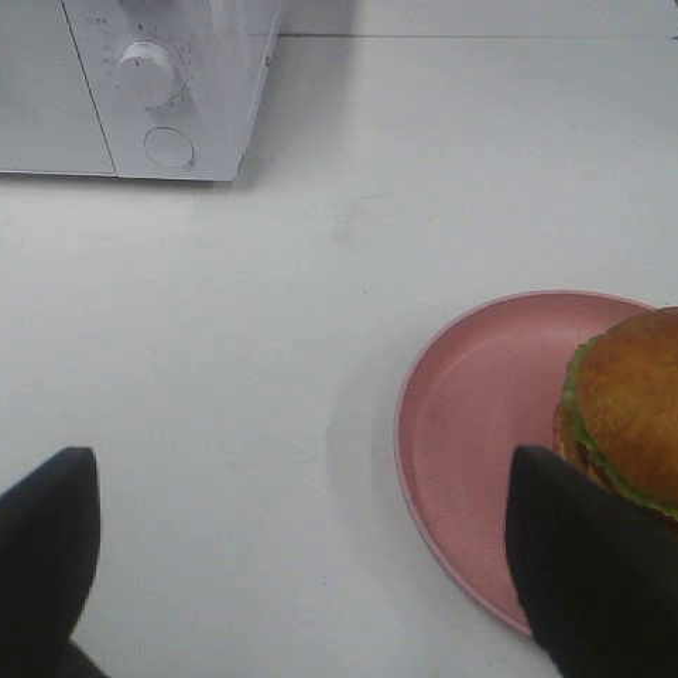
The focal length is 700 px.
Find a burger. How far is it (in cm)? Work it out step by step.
Location: (668, 414)
Endpoints: (654, 310), (654, 513)
Span in pixels = 513 - 310 = 203 px
Real span ≈ 9.3 cm
Depth = focal length · real span / span in pixels = 700 · 9.3 / 203 = 32.1 cm
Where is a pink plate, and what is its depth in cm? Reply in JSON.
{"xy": [483, 423], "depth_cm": 40.1}
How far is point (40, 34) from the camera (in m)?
0.456
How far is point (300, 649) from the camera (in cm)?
33.4
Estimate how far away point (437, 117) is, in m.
0.599
